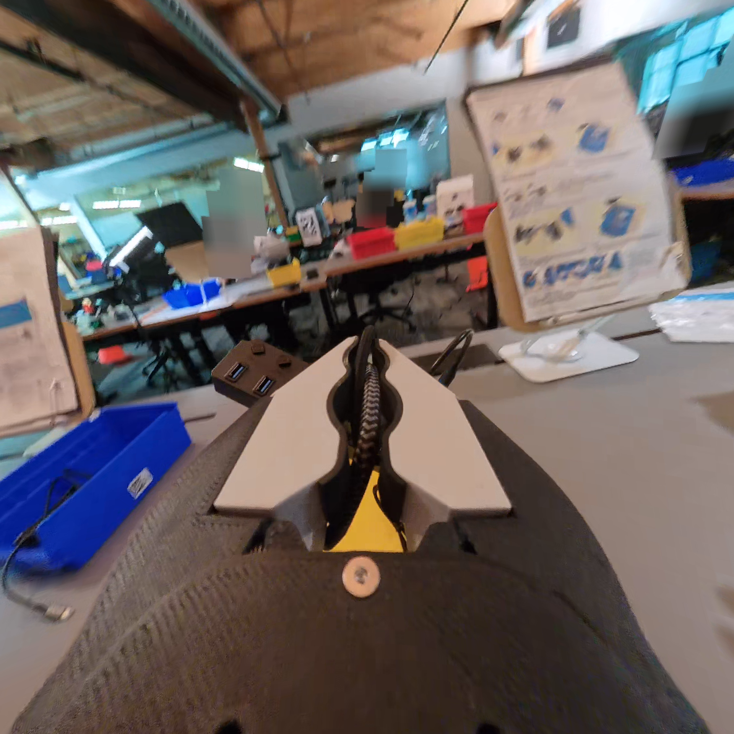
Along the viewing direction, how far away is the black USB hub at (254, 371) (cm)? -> 16.0cm
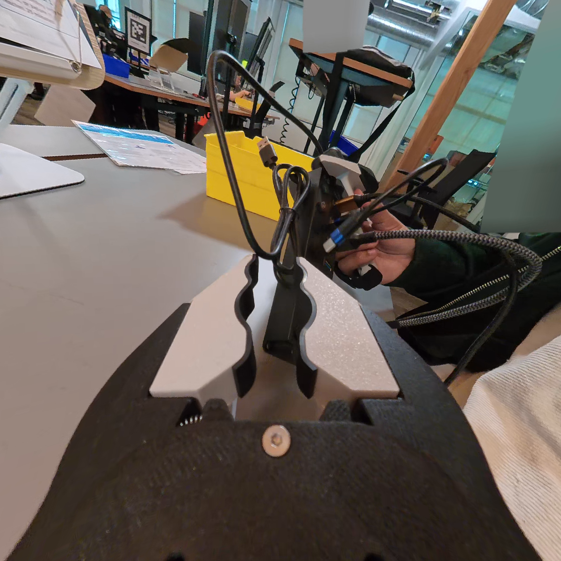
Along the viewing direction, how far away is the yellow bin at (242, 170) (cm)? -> 40.6cm
